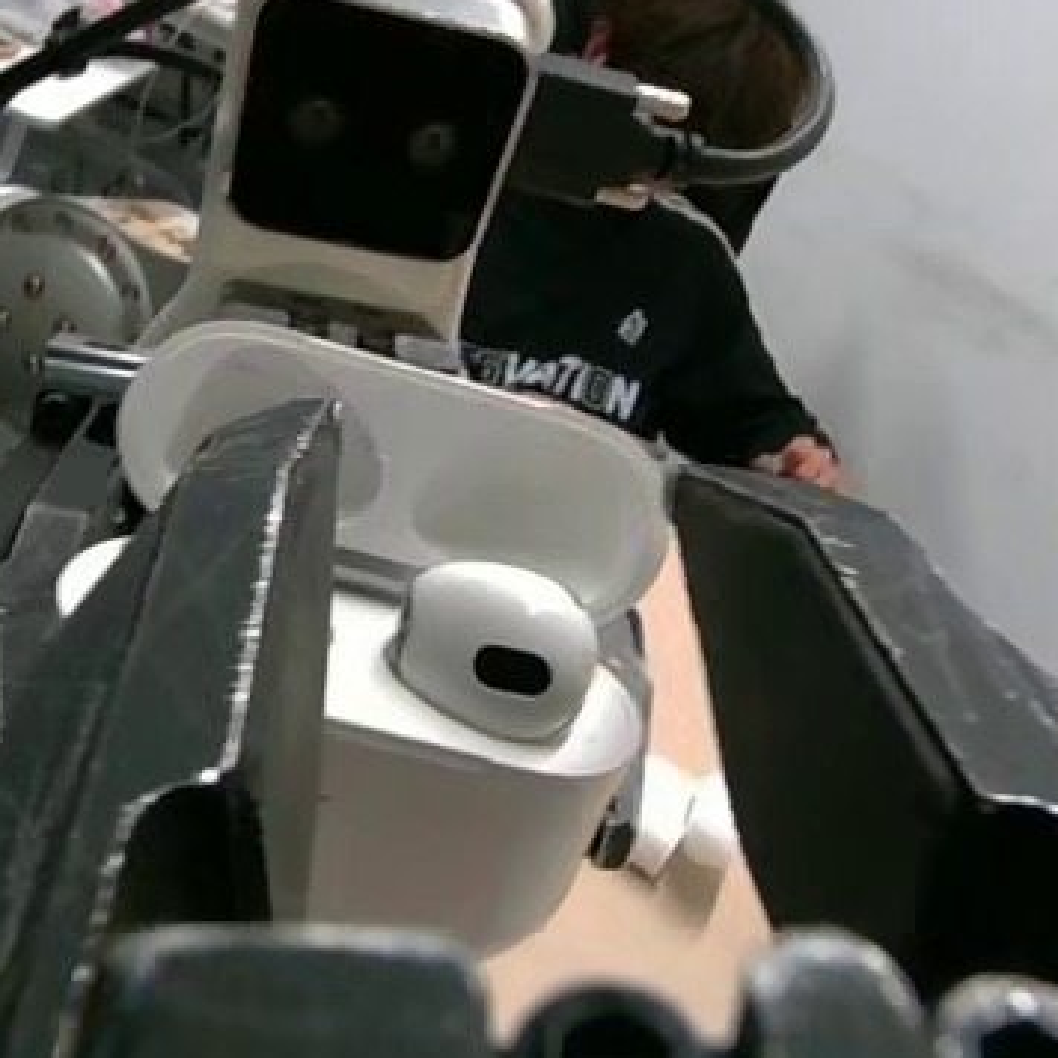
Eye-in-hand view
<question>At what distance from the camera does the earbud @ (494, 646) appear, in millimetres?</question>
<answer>109</answer>
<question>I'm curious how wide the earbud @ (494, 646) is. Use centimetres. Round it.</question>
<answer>2</answer>
